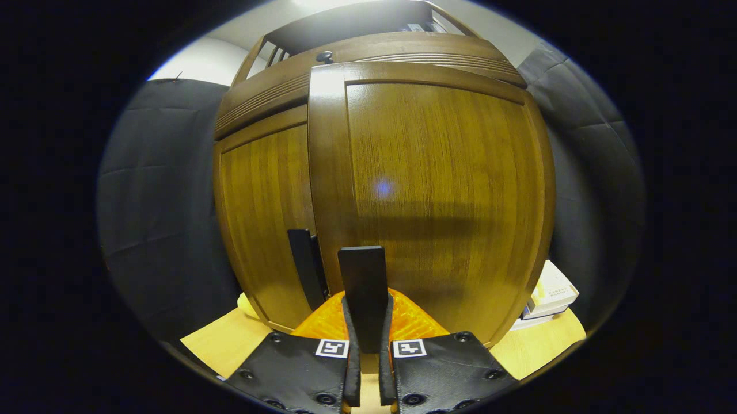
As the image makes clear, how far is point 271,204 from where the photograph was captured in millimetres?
234

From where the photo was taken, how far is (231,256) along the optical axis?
0.923 ft

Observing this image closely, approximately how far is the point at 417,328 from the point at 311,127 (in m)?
0.200

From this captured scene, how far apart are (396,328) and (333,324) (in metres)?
0.035

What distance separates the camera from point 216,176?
253 mm

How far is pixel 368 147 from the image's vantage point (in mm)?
161

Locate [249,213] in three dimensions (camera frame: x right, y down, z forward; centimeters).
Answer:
(-19.0, 0.3, 24.8)

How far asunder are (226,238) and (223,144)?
20.2cm

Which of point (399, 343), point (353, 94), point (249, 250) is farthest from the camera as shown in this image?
point (249, 250)

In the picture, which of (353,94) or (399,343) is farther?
(353,94)

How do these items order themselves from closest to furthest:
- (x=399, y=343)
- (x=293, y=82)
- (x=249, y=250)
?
(x=399, y=343) < (x=293, y=82) < (x=249, y=250)

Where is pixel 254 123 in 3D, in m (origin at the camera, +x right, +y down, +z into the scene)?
(-0.184, -0.157, 0.220)

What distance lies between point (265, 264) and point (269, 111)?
0.904 feet

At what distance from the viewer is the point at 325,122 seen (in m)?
0.157

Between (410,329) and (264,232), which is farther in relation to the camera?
(264,232)

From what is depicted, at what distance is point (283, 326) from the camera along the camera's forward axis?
11.99 inches

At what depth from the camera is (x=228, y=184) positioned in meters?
0.251

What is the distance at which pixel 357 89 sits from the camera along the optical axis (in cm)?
15.3

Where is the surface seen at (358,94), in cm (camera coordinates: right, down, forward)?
(-1.1, -13.7, 15.5)

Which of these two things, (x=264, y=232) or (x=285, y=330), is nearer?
(x=264, y=232)

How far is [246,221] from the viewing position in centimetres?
25.3

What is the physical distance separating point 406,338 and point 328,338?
39mm

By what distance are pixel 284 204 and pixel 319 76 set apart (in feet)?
0.616
